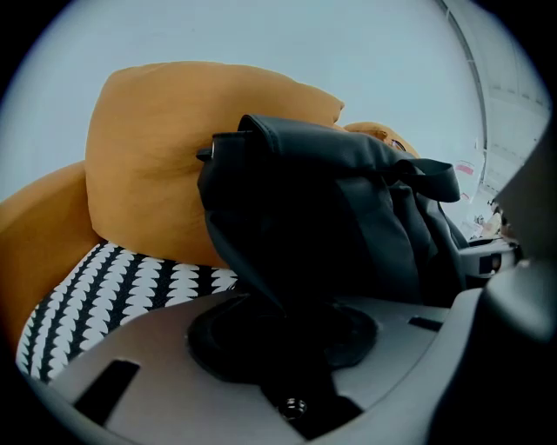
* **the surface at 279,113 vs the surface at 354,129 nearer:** The surface at 279,113
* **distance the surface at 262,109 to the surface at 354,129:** 30.9 centimetres
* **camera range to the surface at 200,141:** 13.1 centimetres
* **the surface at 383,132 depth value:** 22.6 centimetres
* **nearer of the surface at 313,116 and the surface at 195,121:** The surface at 195,121
